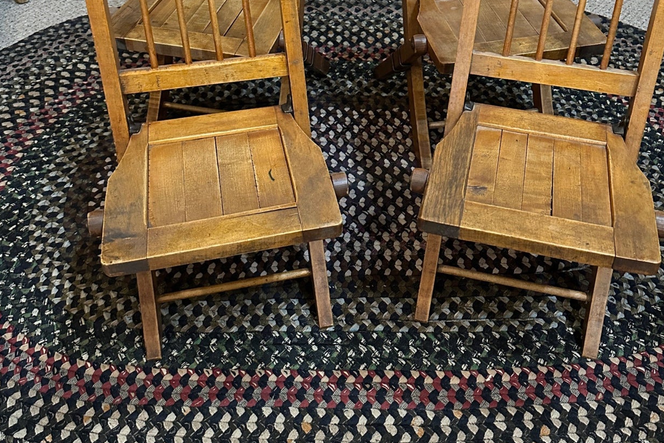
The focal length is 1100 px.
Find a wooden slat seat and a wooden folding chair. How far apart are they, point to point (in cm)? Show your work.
Wooden slat seat: at (216, 191), depth: about 144.3 cm
Wooden folding chair: at (213, 149), depth: about 150.9 cm
Difference across the image: about 5.4 cm
Depth difference = 150.9 - 144.3 = 6.6 cm
Straight-line distance = sqrt(difference across the image^2 + depth difference^2) = sqrt(5.4^2 + 6.6^2) = 8.5 cm
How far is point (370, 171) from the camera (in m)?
1.851
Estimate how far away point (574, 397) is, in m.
1.516
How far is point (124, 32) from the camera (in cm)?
167.3
